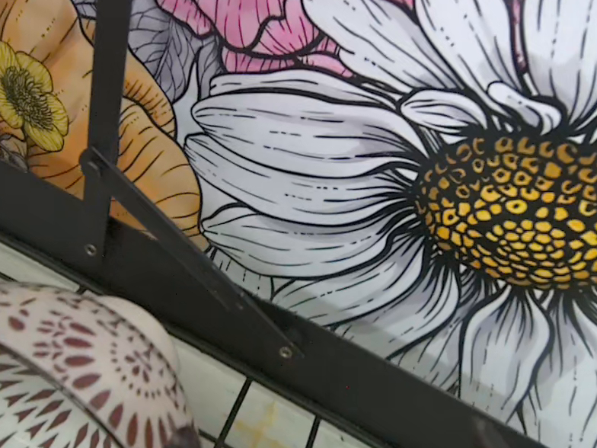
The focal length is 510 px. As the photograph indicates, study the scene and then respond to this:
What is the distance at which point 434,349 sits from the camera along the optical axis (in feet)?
0.96

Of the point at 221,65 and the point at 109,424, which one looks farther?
the point at 221,65

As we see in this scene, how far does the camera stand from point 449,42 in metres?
0.20

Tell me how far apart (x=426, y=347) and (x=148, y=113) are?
19.6 centimetres

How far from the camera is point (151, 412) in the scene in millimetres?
141

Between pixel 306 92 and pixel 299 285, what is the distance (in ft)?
0.37

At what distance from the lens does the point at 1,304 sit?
5.54 inches

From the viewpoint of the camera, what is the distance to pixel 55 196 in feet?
0.76

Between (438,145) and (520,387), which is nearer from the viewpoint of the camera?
(438,145)

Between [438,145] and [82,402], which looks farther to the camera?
[438,145]

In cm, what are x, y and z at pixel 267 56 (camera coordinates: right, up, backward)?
(-1.4, 7.4, -23.6)

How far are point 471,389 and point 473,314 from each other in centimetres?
5.3

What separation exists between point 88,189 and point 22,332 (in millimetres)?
91

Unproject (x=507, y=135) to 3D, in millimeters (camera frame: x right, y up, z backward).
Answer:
(91, 36, -212)

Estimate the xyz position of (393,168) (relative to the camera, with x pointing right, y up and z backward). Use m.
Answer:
(0.046, 0.025, -0.242)

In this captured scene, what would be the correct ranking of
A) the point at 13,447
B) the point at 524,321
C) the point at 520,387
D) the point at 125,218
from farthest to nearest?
1. the point at 520,387
2. the point at 524,321
3. the point at 125,218
4. the point at 13,447

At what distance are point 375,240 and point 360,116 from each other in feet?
0.21

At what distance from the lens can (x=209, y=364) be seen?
24.9 cm

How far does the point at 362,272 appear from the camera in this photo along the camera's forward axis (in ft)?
0.93

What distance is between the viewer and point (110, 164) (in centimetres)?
19.9

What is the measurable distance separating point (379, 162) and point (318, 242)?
0.06 metres

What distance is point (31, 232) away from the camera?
9.81 inches

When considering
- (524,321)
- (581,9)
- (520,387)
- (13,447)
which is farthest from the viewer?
(520,387)
